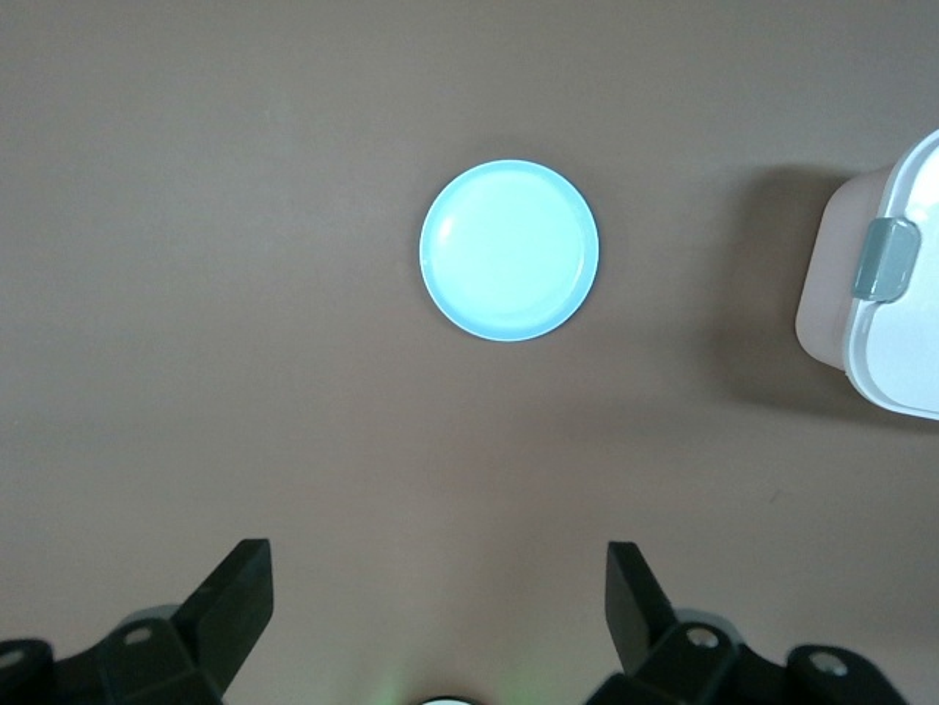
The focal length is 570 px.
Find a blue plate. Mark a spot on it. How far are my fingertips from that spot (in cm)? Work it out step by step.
Where the fingertips would meet: pixel (438, 574), depth ≈ 16.4 cm
Blue plate: pixel (509, 251), depth ≈ 60.2 cm
Forward = object depth - fingertip depth = 60.2 - 16.4 = 43.8 cm
Right of the fingertips ≈ 4.8 cm
Down from the fingertips ≈ -17.5 cm
Distance = √(forward² + right² + down²) = √(43.8² + 4.8² + (-17.5)²) = 47.4 cm
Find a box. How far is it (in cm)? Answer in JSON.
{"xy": [881, 293], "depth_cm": 45.2}
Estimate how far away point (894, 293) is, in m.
0.452
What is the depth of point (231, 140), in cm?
59.7
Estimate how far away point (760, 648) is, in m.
0.682
